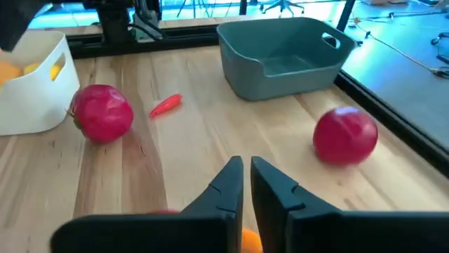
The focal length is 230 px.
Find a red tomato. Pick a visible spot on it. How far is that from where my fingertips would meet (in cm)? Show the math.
Where the fingertips would meet: at (250, 166), depth ≈ 10.9 cm
Red tomato: at (345, 134), depth ≈ 24.6 cm
Ahead = object depth − fingertip depth = 24.6 − 10.9 = 13.7 cm
Right of the fingertips ≈ 11.6 cm
Down from the fingertips ≈ -1.1 cm
Distance = √(ahead² + right² + down²) = √(13.7² + 11.6² + (-1.1)²) = 18.0 cm
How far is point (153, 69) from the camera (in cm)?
42.0
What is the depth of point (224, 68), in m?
0.38
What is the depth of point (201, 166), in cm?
26.6
